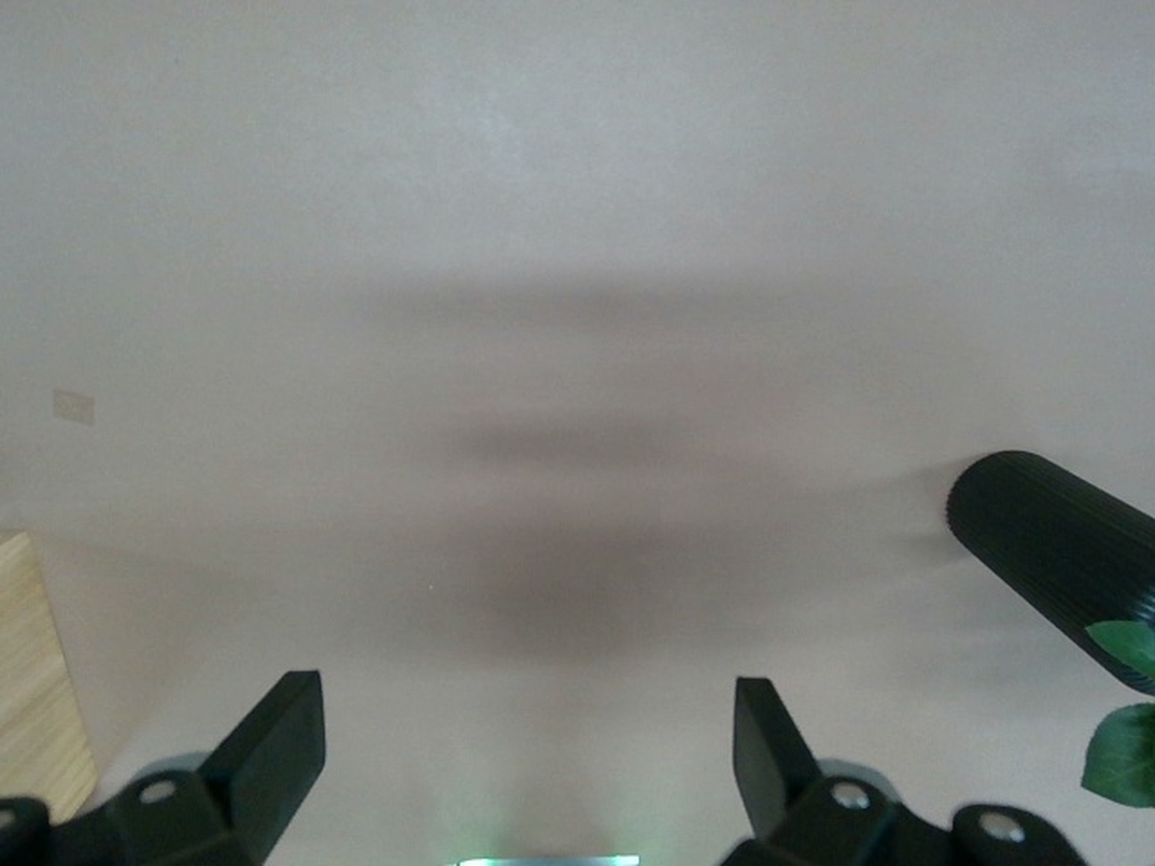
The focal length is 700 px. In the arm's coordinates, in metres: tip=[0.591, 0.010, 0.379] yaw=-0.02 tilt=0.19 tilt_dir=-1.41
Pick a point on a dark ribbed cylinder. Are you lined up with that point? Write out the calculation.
Dark ribbed cylinder: at (1065, 561)
Going straight down, the gripper lands at: (544, 366)
Gap right in the image ≈ 0.333 m
Gap up in the image ≈ -0.108 m
Image right, in the arm's axes = (cos(yaw), sin(yaw)) = (cos(-0.02), sin(-0.02)) = (1.000, -0.020)
Image up, in the arm's axes = (-sin(yaw), cos(yaw)) = (0.020, 1.000)
Move = gap right · image right + gap up · image up = 0.333 · (1.000, -0.020) + (-0.108) · (0.020, 1.000) = (0.331, -0.115) m
Goal = tip + move = (0.591, 0.010) + (0.331, -0.115) = (0.922, -0.105) m
Length of the move = √(0.331² + (-0.115)²) = 0.350 m
Lined up (within 0.02 m)? 0.350 ≥ 0.02, so no
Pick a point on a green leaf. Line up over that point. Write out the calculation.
Green leaf: at (1123, 747)
Going straight down, the gripper lands at: (544, 366)
Gap right in the image ≈ 0.294 m
Gap up in the image ≈ -0.156 m
Image right, in the arm's axes = (cos(yaw), sin(yaw)) = (cos(-0.02), sin(-0.02)) = (1.000, -0.020)
Image up, in the arm's axes = (-sin(yaw), cos(yaw)) = (0.020, 1.000)
Move = gap right · image right + gap up · image up = 0.294 · (1.000, -0.020) + (-0.156) · (0.020, 1.000) = (0.291, -0.162) m
Goal = tip + move = (0.591, 0.010) + (0.291, -0.162) = (0.882, -0.152) m
Length of the move = √(0.291² + (-0.162)²) = 0.333 m
Already lined up (within 0.02 m)? 0.333 ≥ 0.02, so no
